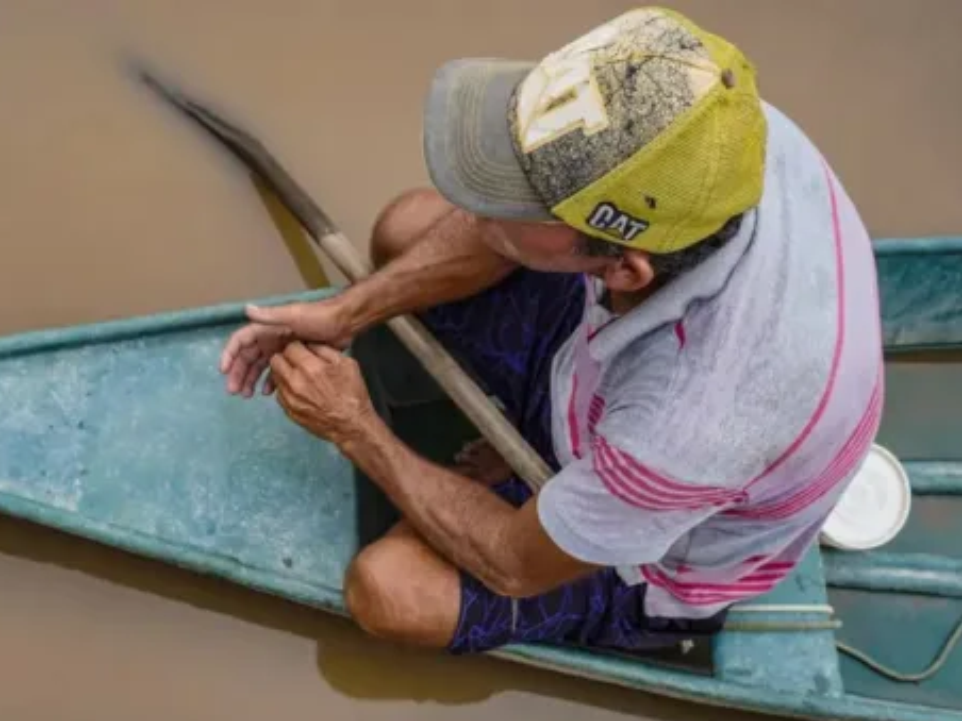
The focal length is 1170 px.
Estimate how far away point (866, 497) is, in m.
2.56
